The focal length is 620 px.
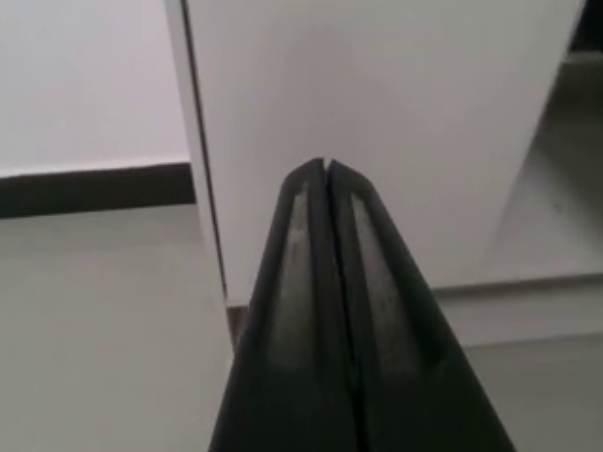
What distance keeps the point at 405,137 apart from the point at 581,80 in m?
0.352

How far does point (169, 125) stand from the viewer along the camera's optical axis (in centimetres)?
62.2

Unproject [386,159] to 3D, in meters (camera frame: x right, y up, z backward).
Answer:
(0.054, 0.043, -0.395)

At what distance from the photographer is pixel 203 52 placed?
0.317m

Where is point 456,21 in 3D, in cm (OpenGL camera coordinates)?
(8.2, 10.8, -32.5)

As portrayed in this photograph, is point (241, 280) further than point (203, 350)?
No

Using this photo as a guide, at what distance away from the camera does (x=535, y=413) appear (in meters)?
0.588

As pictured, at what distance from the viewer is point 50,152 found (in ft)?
2.050

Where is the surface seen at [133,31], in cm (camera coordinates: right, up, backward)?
(-15.2, 17.6, -54.3)

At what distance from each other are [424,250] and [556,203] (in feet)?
0.561

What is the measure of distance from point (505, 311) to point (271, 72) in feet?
1.353

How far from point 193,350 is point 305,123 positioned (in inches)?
12.53

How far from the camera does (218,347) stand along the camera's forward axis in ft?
1.976

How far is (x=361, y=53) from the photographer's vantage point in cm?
33.2

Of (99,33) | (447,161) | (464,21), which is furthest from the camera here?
(99,33)

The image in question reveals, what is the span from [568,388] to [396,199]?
0.316 m

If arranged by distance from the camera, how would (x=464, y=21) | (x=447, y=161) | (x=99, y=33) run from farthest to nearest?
(x=99, y=33), (x=447, y=161), (x=464, y=21)

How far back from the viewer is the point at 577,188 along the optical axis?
573mm

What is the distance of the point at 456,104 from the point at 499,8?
0.207ft

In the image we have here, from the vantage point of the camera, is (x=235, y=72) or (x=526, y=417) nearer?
(x=235, y=72)

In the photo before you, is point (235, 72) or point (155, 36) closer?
point (235, 72)

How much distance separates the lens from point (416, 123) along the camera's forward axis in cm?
37.5

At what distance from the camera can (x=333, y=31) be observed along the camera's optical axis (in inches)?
12.55
